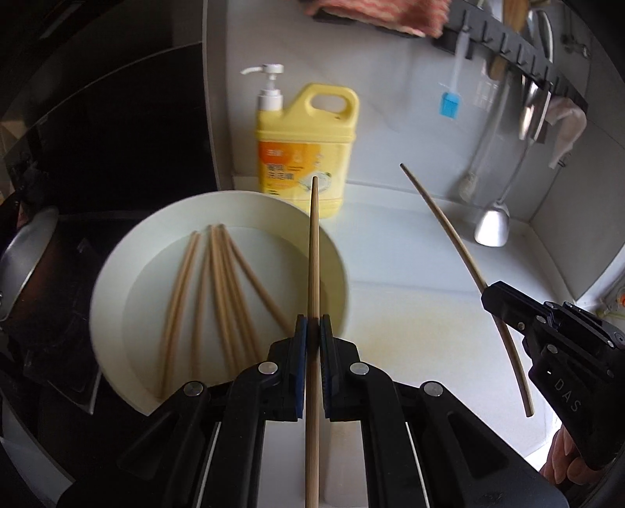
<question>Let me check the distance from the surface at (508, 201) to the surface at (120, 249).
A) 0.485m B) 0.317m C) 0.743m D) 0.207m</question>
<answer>C</answer>
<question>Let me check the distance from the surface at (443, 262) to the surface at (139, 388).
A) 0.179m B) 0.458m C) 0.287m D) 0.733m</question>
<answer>B</answer>
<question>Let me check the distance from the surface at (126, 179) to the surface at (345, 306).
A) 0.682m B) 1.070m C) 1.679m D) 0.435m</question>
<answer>D</answer>
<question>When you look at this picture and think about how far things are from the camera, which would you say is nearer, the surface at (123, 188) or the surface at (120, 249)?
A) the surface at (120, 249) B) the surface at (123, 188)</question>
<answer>A</answer>
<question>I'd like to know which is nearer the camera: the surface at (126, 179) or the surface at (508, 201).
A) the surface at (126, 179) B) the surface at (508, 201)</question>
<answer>A</answer>
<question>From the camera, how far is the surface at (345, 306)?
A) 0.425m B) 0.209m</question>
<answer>B</answer>
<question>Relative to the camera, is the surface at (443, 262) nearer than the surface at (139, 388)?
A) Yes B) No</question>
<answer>B</answer>
